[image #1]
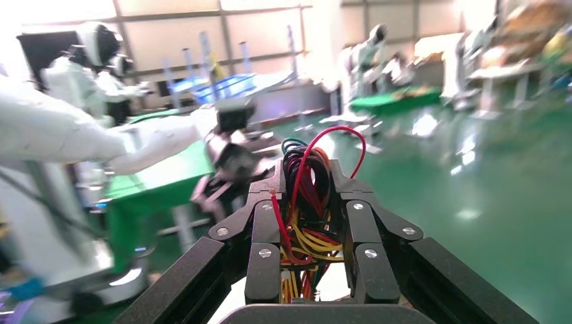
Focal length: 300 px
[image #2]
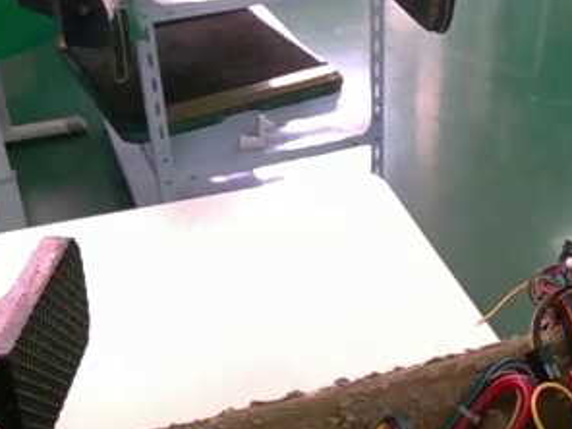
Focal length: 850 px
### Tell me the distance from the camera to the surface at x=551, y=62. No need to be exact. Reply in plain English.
2.8 m, roughly.

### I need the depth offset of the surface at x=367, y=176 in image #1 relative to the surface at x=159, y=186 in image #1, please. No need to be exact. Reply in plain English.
1.6 m farther.

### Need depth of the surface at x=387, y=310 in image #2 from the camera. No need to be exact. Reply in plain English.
Depth: 0.9 m.

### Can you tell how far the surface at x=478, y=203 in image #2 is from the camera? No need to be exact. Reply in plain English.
Estimated at 2.2 m.

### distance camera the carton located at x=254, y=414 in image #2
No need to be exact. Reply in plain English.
Depth: 0.4 m.

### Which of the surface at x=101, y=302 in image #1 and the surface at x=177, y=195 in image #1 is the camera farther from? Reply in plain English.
That would be the surface at x=101, y=302 in image #1.

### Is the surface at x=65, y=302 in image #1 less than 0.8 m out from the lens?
No

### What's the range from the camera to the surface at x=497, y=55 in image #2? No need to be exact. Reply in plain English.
2.9 m.

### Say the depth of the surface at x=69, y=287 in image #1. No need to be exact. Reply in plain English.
It's roughly 1.6 m from the lens.

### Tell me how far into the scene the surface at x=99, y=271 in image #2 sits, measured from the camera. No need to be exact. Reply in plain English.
The camera is 1.0 m from the surface at x=99, y=271 in image #2.

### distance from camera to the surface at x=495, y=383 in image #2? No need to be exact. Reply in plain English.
Maybe 0.5 m.

